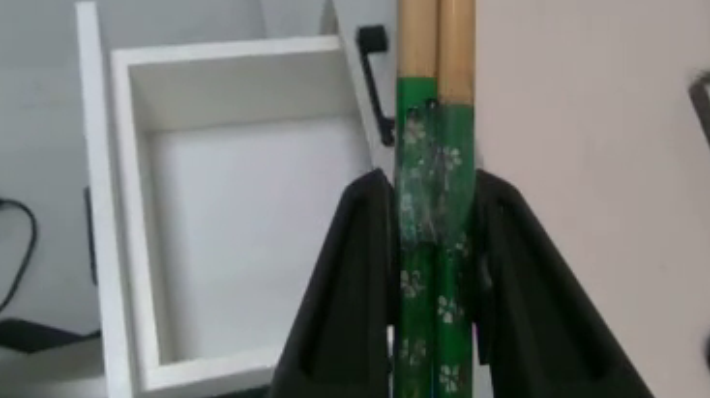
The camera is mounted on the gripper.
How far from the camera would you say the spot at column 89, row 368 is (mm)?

~756 millimetres

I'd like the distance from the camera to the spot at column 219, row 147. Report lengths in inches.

~29.2 inches

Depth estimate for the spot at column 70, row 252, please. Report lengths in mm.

~1020 millimetres

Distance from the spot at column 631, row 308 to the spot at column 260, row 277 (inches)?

~18.3 inches

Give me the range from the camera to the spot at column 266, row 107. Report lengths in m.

~0.734 metres

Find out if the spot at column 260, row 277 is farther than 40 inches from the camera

no

